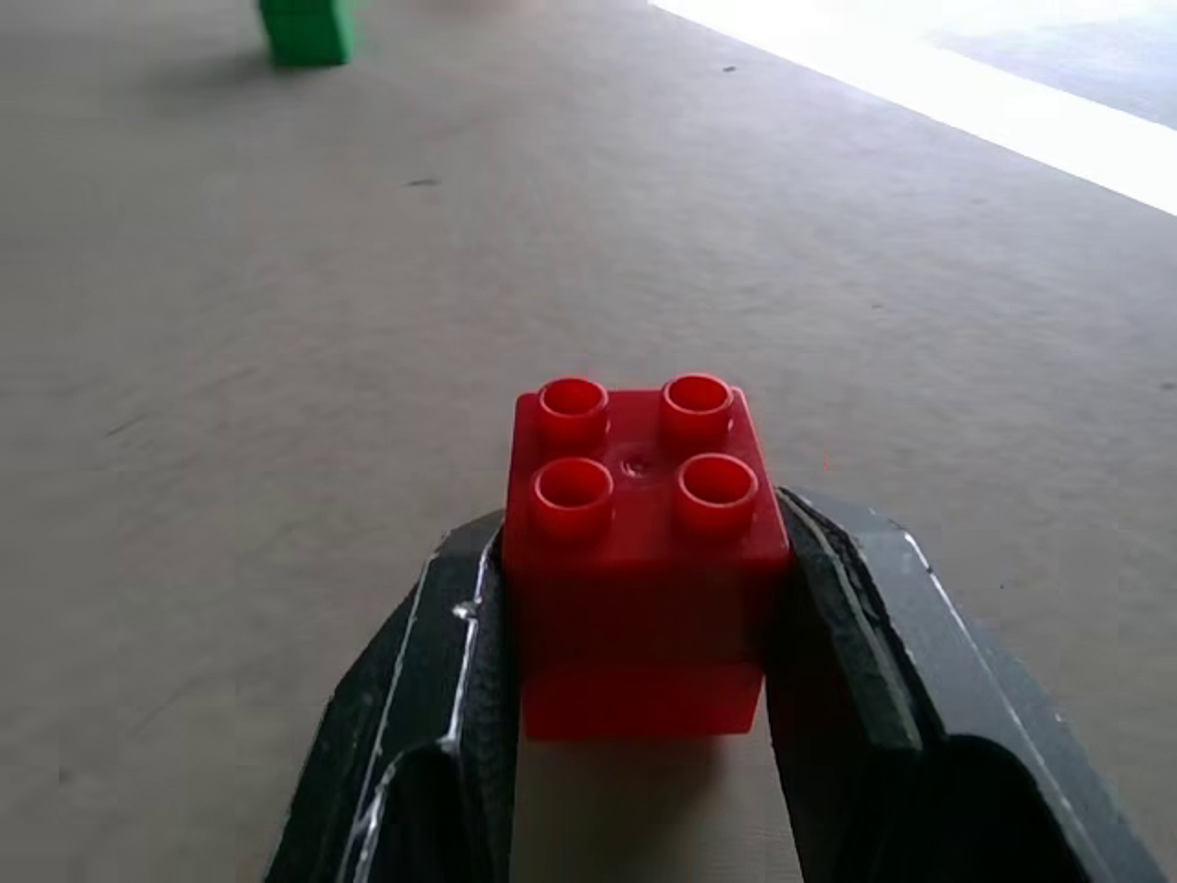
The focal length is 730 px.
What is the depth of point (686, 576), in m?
0.08
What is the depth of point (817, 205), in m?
0.20
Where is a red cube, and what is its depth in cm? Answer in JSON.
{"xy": [648, 556], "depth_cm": 7.6}
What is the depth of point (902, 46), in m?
0.30
